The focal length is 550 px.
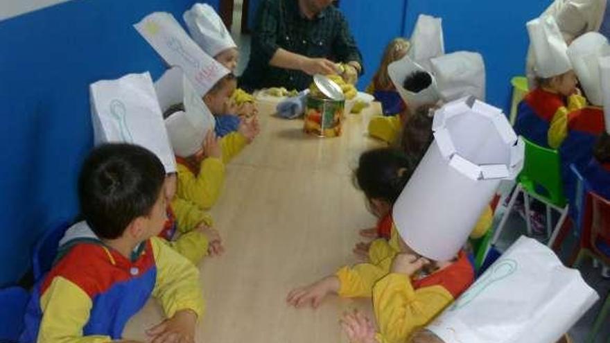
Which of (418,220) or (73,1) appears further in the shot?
(73,1)

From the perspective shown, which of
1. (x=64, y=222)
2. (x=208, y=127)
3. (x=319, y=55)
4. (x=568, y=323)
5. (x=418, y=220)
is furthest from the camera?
(x=319, y=55)

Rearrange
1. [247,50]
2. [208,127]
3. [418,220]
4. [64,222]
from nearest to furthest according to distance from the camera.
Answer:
[418,220], [64,222], [208,127], [247,50]

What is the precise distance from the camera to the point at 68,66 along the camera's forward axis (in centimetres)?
130

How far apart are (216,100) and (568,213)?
1.27 meters

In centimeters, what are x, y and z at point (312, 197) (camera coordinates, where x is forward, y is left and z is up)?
(124, -2, -6)

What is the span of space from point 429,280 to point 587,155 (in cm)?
145

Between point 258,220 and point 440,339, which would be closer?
point 440,339

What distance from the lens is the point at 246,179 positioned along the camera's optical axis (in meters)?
1.32

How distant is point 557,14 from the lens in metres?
2.72

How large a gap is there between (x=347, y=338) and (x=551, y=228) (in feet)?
5.83

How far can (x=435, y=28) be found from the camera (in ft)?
5.81

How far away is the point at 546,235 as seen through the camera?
2.33 meters

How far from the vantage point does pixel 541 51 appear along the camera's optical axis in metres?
2.14

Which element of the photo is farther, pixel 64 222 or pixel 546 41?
pixel 546 41

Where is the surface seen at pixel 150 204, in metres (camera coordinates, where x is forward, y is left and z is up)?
(0.82, 0.23, -0.05)

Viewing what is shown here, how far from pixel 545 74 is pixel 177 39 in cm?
154

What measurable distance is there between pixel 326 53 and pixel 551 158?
897 mm

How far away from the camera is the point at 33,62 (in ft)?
3.73

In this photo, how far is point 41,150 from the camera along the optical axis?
1.25 meters

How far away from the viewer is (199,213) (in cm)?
111

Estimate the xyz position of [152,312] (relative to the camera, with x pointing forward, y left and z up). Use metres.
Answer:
(0.85, 0.23, -0.22)

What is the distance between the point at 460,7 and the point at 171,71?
7.90 ft
